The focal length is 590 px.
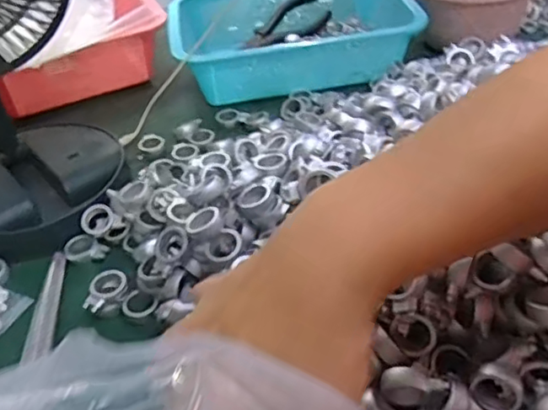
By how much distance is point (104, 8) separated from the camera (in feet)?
2.363

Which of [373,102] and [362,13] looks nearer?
[373,102]

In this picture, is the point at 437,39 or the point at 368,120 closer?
the point at 368,120

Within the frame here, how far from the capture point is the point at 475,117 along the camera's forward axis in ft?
0.772

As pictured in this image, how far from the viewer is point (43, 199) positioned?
0.541 meters

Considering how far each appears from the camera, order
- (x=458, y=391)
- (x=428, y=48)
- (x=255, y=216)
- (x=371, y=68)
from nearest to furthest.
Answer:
1. (x=458, y=391)
2. (x=255, y=216)
3. (x=371, y=68)
4. (x=428, y=48)

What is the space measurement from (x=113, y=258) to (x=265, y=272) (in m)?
0.267

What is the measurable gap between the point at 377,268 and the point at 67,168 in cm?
38.2

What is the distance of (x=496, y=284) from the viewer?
317 mm

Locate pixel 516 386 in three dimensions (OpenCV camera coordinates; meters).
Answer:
(0.121, 0.091, 0.300)

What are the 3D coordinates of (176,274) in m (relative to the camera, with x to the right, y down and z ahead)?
(-0.066, 0.047, 0.408)

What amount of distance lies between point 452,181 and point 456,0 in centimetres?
44.1

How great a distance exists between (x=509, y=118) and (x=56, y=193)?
433 mm

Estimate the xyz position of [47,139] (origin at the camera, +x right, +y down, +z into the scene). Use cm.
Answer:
(-21.6, -6.3, 56.5)

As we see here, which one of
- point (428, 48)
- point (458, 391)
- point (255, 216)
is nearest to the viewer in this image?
point (458, 391)

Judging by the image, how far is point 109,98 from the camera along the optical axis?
0.701 metres

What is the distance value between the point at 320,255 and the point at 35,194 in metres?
0.398

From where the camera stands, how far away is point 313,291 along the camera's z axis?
8.97 inches

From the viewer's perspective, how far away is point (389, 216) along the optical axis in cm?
22.2

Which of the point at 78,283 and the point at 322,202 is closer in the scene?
the point at 322,202

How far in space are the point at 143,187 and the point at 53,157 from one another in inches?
5.07

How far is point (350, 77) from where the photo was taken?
0.639 metres

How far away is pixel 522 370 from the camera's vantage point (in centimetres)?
31.1
